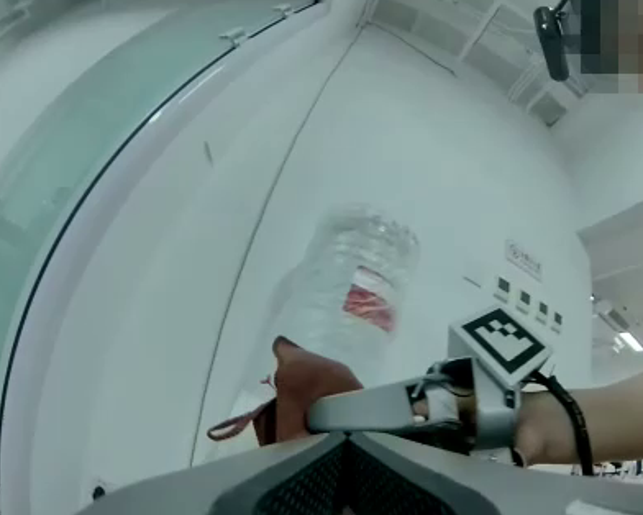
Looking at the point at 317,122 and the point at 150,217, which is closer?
the point at 150,217

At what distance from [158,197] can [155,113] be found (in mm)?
237

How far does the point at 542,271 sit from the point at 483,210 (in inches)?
16.25

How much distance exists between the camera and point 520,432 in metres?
0.113

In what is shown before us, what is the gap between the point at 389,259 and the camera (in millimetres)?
490

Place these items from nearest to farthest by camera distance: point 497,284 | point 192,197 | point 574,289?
point 192,197
point 497,284
point 574,289

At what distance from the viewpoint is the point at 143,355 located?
553mm

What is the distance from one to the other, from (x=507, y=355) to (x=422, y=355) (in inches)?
23.79

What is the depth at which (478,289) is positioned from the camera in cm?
79.4

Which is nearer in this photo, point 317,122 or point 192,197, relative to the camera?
point 192,197

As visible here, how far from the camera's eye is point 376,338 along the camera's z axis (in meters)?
0.431

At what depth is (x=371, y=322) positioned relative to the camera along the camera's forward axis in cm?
43.4

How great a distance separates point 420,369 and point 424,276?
30.5 cm

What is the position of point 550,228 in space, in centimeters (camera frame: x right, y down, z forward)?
(118.9, -21.6, 102.4)

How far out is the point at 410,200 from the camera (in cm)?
87.9

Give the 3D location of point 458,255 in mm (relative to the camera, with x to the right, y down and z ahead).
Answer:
(495, -25, 832)

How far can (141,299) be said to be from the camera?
1.990 ft
